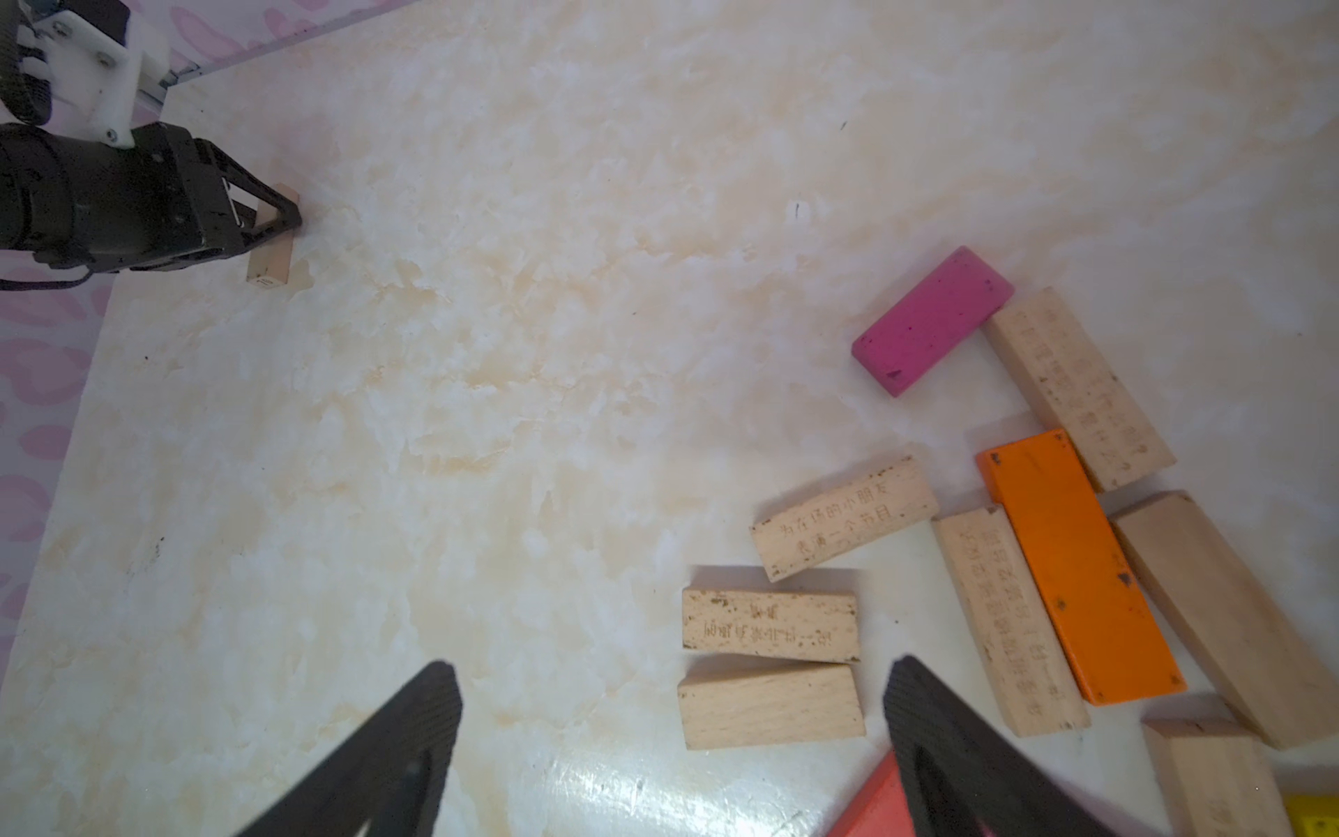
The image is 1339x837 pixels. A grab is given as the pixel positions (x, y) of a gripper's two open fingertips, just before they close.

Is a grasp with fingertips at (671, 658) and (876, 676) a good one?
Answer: Yes

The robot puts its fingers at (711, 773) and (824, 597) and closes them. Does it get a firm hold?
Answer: No

